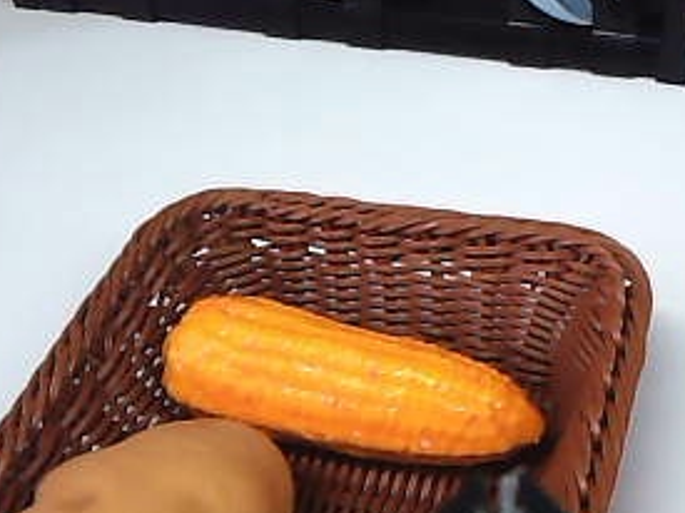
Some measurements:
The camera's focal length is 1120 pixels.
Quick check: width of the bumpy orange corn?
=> 4.2 centimetres
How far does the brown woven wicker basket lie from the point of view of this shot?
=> 42.2 centimetres
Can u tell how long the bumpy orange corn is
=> 13.3 centimetres
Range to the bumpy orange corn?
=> 37.4 centimetres
